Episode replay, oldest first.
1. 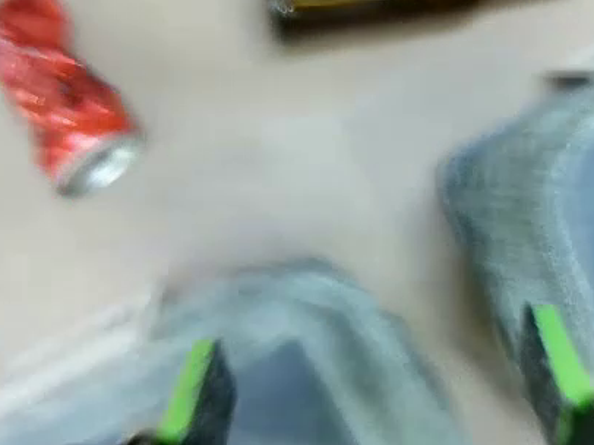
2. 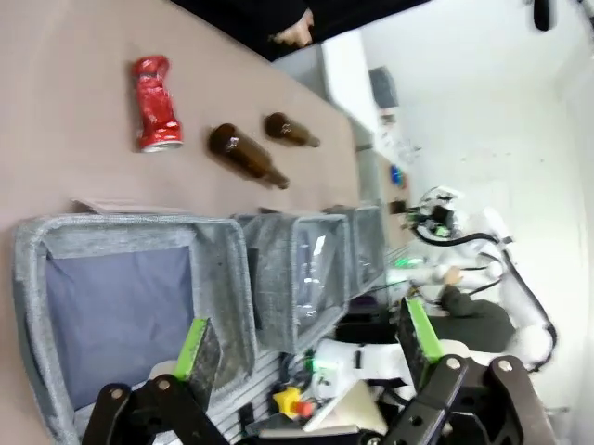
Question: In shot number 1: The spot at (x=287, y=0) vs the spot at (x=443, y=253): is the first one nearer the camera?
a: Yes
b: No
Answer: a: Yes

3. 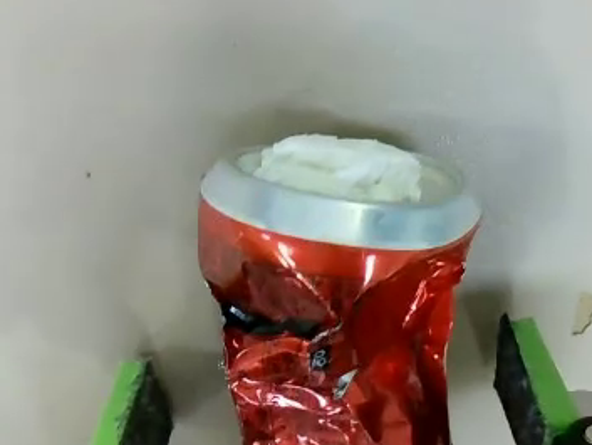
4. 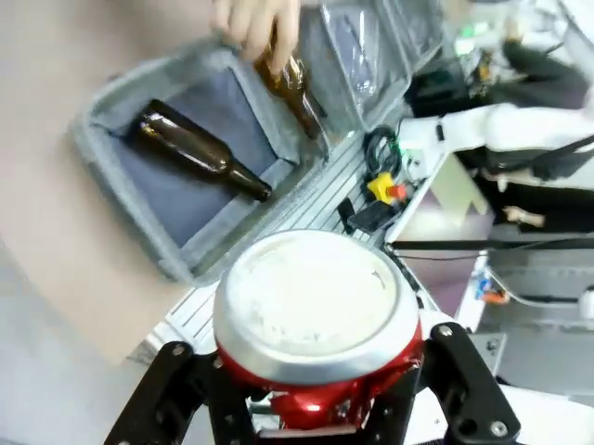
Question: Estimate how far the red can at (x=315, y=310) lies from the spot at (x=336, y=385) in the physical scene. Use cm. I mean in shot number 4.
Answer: 2.1 centimeters

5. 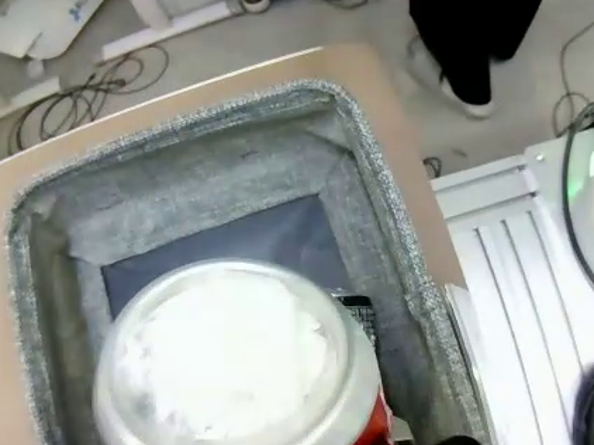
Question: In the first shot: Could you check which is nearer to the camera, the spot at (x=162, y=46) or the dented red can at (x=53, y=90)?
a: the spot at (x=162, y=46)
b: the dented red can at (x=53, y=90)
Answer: b: the dented red can at (x=53, y=90)

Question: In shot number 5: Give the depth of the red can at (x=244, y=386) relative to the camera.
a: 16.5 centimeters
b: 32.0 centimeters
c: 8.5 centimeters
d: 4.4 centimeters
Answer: c: 8.5 centimeters

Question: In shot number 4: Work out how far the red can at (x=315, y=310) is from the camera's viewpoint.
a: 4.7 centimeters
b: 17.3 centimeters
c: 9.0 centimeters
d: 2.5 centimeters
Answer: c: 9.0 centimeters

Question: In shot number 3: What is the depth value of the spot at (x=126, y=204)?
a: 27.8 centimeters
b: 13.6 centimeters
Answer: b: 13.6 centimeters

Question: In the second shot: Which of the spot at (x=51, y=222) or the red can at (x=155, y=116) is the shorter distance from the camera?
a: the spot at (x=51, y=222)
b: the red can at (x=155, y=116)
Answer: a: the spot at (x=51, y=222)

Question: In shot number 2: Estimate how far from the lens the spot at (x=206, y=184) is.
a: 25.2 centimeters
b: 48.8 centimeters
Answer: b: 48.8 centimeters

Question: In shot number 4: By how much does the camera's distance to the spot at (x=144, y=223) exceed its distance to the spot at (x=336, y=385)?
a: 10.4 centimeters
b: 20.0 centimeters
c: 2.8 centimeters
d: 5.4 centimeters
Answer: b: 20.0 centimeters

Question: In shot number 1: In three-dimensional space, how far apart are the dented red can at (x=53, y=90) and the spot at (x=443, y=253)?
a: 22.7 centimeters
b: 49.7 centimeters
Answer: a: 22.7 centimeters

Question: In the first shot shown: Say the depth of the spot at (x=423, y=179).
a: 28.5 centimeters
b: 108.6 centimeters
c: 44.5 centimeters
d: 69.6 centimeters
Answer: a: 28.5 centimeters

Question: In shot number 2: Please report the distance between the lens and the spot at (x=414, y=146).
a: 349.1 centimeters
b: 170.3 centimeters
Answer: a: 349.1 centimeters

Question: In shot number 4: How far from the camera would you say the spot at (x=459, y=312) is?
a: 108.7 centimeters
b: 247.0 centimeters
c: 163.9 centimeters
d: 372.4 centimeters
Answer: a: 108.7 centimeters

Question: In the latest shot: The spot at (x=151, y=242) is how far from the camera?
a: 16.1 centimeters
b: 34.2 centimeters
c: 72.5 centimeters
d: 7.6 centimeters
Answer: b: 34.2 centimeters

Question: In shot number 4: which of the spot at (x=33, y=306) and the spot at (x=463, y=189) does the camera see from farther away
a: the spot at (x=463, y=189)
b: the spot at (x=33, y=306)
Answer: a: the spot at (x=463, y=189)

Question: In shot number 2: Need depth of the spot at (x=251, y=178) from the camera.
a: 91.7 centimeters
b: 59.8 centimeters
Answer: b: 59.8 centimeters

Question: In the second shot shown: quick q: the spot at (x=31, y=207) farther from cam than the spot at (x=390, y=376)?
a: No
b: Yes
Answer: a: No

